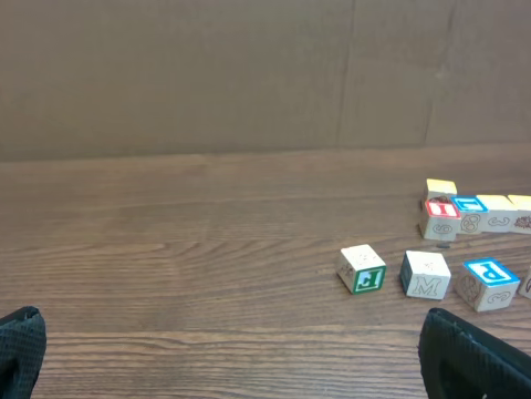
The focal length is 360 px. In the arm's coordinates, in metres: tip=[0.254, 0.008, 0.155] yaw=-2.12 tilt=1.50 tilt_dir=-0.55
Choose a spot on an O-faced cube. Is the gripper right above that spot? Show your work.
O-faced cube: at (487, 283)
Where the gripper would land: below the picture
Gap right in the picture ≈ 0.205 m
Gap up in the picture ≈ 0.149 m
Picture right, in the arm's axes = (cos(yaw), sin(yaw)) = (cos(-2.12), sin(-2.12)) = (-0.522, -0.853)
Picture up, in the arm's axes = (-sin(yaw), cos(yaw)) = (0.853, -0.522)
Move = gap right × picture right + gap up × picture up = 0.205 × (-0.522, -0.853) + 0.149 × (0.853, -0.522) = (0.020, -0.253) m
Target = tip + move = (0.254, 0.008) + (0.020, -0.253) = (0.274, -0.245) m
Distance to move = √(0.020² + (-0.253)²) = 0.254 m
Lined up (within 0.02 m)? 0.254 ≥ 0.02, so no
